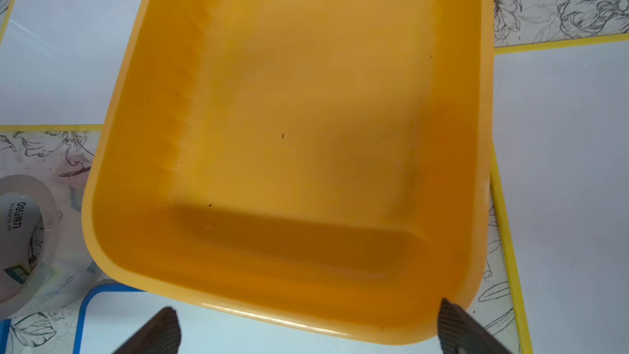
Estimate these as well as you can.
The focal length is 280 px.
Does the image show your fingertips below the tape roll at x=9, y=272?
yes
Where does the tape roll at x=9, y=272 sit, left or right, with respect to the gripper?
left
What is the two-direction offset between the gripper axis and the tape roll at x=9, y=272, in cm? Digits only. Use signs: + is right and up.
(-26.5, -10.0)
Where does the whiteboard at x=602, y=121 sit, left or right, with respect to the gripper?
right
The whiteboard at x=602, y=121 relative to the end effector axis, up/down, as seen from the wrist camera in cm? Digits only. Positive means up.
2.0
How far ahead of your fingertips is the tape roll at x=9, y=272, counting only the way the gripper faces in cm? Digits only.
11.4
